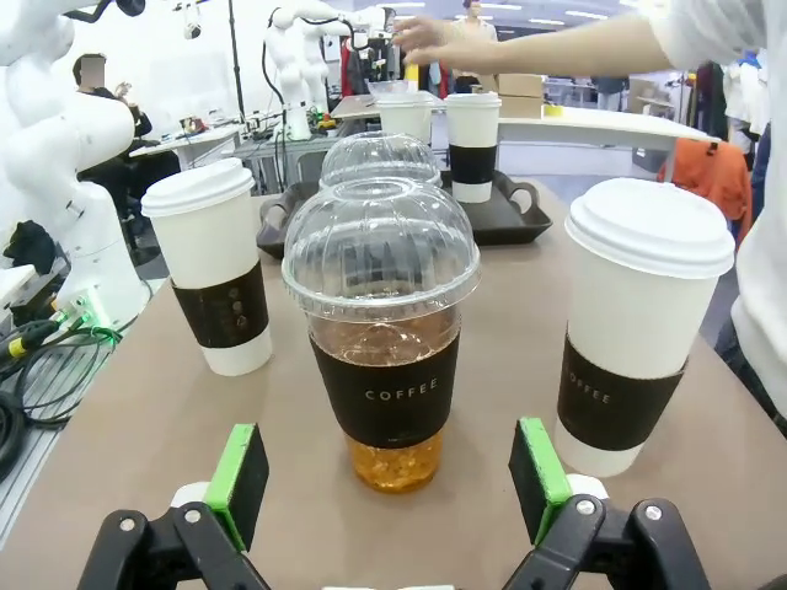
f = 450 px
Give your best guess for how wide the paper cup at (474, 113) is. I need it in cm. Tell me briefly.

7.2 cm wide.

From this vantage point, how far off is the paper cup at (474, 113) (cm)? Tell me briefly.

Around 59.7 cm.

